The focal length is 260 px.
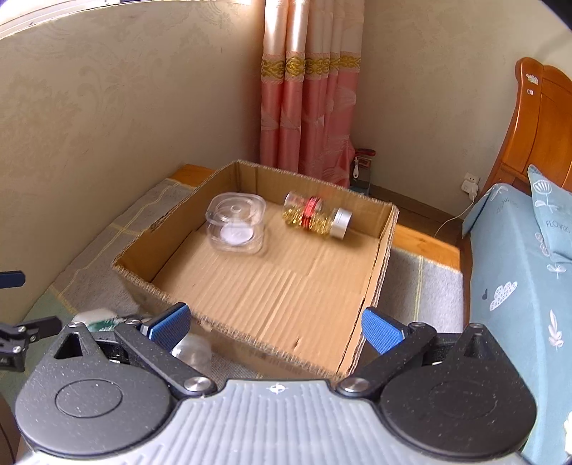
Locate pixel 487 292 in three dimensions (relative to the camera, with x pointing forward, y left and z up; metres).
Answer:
(0.678, -0.712, -0.159)

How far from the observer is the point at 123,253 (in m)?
0.251

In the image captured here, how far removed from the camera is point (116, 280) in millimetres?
316

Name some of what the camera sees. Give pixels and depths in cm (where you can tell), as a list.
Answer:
- capsule bottle (316, 215): 35.6 cm
- cardboard box (382, 264): 26.1 cm
- clear plastic container (235, 225)

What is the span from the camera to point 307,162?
2.607 ft

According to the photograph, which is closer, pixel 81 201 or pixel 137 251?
pixel 137 251

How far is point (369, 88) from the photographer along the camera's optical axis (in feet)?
3.427

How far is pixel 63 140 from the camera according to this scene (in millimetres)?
262

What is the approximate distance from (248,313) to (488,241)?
0.990 m

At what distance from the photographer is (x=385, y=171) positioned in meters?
1.291

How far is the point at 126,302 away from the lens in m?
0.295

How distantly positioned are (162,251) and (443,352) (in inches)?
12.31

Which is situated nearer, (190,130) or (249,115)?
(190,130)

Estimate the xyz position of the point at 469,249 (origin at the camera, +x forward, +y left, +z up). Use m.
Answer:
(0.957, -0.855, -0.018)

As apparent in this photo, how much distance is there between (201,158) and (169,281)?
14.85 inches

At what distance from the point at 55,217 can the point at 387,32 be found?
1.324 m

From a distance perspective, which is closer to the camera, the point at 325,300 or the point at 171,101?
the point at 325,300

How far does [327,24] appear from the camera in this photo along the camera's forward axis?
0.525 metres
